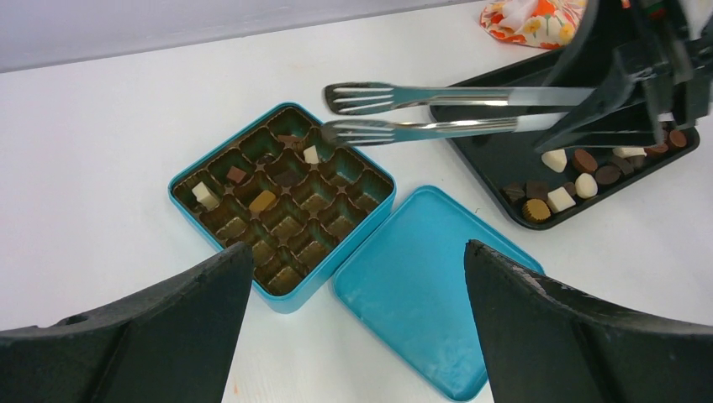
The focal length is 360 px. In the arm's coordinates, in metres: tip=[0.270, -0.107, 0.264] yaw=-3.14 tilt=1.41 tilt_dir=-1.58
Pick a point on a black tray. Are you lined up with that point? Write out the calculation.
Black tray: pixel (483, 150)
Going straight down, the gripper lands at: (346, 346)
Offset right in the image ~ 0.184 m
Offset up in the image ~ 0.253 m
Image right, in the arm's axes = (cos(yaw), sin(yaw)) = (cos(-3.14), sin(-3.14)) = (-1.000, -0.002)
Image up, in the arm's axes = (-sin(yaw), cos(yaw)) = (0.002, -1.000)
Move = offset right * image right + offset up * image up = 0.184 * (-1.000, -0.002) + 0.253 * (0.002, -1.000) = (-0.183, -0.253) m
Target = tip + move = (0.270, -0.107) + (-0.183, -0.253) = (0.087, -0.360) m
Distance to move = sqrt((-0.183)**2 + (-0.253)**2) = 0.312 m
Lined up (within 0.02 m)? 0.312 >= 0.02, so no
